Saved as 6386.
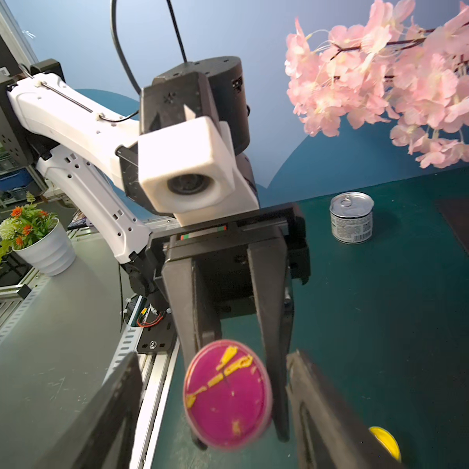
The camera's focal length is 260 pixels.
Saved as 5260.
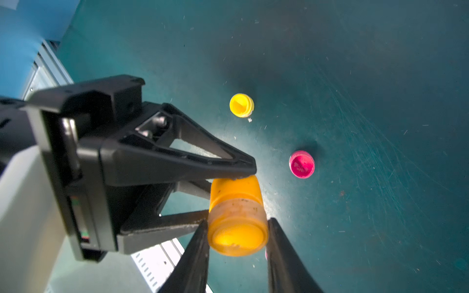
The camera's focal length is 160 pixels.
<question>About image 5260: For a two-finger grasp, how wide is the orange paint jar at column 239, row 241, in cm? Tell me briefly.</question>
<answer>My estimate is 3.3 cm.</answer>
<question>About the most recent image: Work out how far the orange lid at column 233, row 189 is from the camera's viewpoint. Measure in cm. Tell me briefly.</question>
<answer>Estimated at 10.5 cm.</answer>
